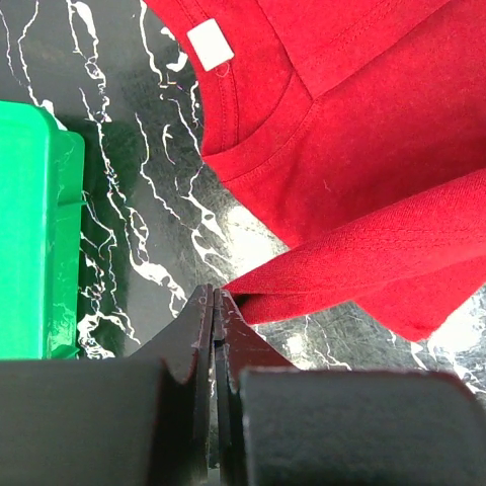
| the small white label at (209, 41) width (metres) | 0.021 |
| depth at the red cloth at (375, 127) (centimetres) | 23.8 |
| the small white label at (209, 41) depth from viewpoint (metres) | 0.248 |
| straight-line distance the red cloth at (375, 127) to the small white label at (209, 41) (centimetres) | 11.6 |
